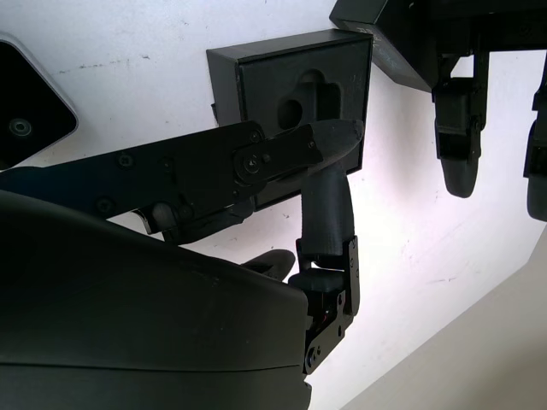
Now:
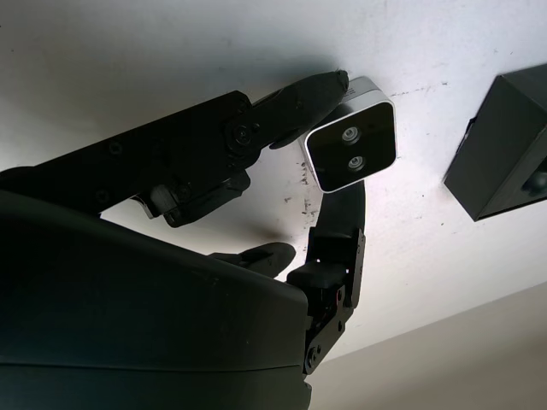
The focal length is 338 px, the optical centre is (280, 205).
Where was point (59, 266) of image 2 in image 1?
on the gripper
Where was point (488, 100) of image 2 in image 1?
[211, 77]
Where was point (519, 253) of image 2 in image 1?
[399, 285]
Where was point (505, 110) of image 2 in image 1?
[219, 78]
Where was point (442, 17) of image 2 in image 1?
out of view
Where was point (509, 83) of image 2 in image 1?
[212, 51]
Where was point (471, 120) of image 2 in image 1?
[212, 105]
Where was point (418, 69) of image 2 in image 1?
[96, 36]
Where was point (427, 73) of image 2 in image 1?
[113, 43]
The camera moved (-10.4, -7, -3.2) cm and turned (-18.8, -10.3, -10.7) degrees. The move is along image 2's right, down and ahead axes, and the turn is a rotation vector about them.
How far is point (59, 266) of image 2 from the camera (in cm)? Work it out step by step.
Same point in image 1: it moves with the camera, so can't triangulate
Depth ~ 4.8 cm
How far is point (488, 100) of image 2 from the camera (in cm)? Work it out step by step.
Same point in image 1: (211, 77)
Lens distortion: small
Corrected for the turn = (211, 77) rotated by (18.8, 10.3, 10.7) degrees = (306, -78)
Disparity in x = 306 - 488 = -182 px
Pixels from centre = 306 - 280 = 26 px
Depth = (focal length * move right - pixels from centre * move ahead) / disparity = (338 * (-10.4) - 26 * (-3.2)) / (-182) = (-3515.2 - (-83.2)) / (-182) = -3432 / (-182) = 18.9 cm
